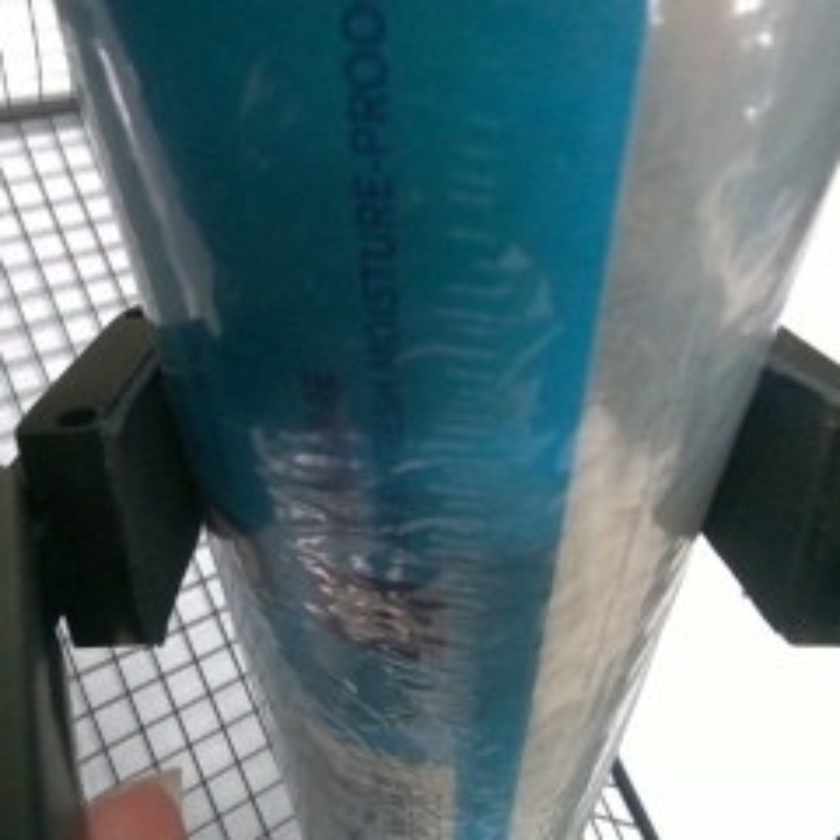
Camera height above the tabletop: 29.2 cm
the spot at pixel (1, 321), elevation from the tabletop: 0.0 cm
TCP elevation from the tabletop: 20.0 cm
